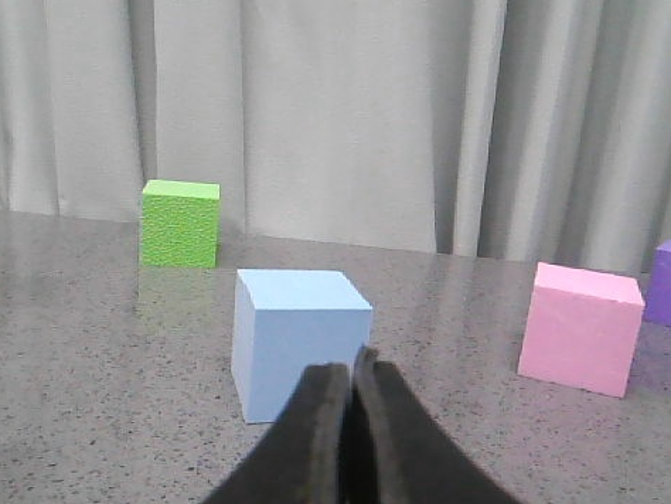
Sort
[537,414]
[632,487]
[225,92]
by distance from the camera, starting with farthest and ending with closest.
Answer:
[225,92]
[537,414]
[632,487]

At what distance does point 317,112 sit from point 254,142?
0.232 ft

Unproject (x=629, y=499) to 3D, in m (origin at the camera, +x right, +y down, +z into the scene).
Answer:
(0.132, 0.111, 0.313)

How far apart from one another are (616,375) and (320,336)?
0.191 metres

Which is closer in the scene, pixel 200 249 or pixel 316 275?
pixel 316 275

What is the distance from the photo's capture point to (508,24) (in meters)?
0.690

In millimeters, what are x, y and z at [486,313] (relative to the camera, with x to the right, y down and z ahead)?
(118, 48, 541)

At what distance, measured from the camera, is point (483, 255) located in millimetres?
744

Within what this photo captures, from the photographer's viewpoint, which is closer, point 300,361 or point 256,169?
point 300,361

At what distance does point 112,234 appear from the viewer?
25.84 inches

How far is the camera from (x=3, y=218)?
66.9 centimetres

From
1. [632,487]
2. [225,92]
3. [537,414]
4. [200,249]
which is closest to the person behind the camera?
[632,487]

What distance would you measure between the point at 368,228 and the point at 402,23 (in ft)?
0.661

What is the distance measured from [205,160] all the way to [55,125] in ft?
0.475

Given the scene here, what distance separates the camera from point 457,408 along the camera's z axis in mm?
381

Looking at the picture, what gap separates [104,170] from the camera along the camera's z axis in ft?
2.249

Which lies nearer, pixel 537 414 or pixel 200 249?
pixel 537 414

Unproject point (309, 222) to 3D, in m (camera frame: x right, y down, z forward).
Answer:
(-0.027, -0.030, 0.711)

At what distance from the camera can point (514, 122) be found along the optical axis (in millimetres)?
709

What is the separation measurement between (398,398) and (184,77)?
0.600 meters

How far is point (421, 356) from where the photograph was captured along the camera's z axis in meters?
0.448

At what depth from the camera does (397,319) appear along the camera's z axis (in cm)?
51.0

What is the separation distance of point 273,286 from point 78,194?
1.333 ft
